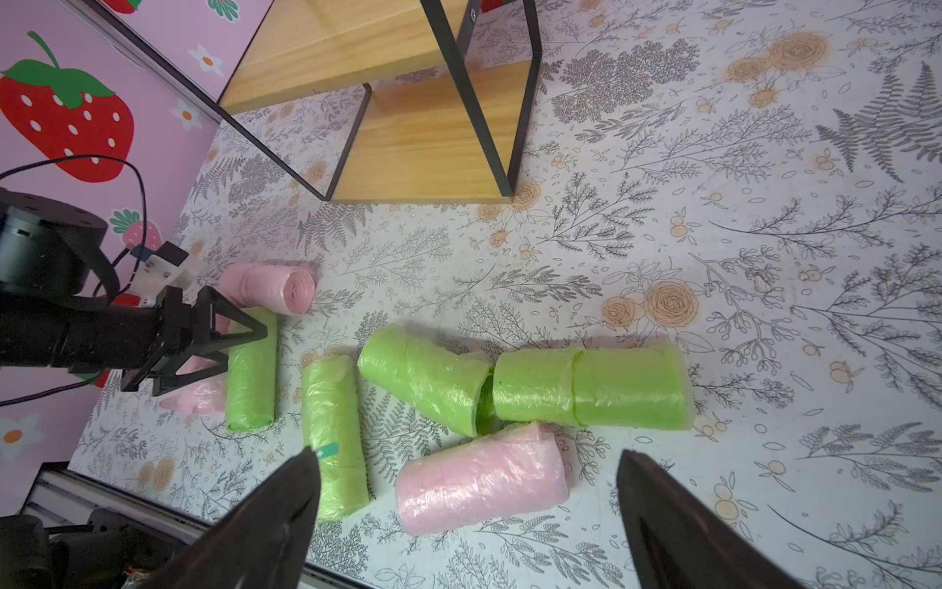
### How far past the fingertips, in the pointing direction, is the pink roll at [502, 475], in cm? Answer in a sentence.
Measured along the approach axis, the fingertips are short of the pink roll at [502, 475] by 10.0 cm.

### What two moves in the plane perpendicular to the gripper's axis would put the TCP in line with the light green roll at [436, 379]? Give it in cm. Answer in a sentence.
It's 2.6 cm left and 10.4 cm down in the gripper's frame.

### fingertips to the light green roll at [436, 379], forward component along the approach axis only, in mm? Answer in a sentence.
Projected onto the approach axis, the distance from the fingertips to the light green roll at [436, 379] comes to 159 mm.

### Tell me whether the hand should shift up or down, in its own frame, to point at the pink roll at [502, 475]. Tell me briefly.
Move down.

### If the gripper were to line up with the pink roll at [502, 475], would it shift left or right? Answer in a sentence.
In the photo, the pink roll at [502, 475] is found to the right of the gripper.

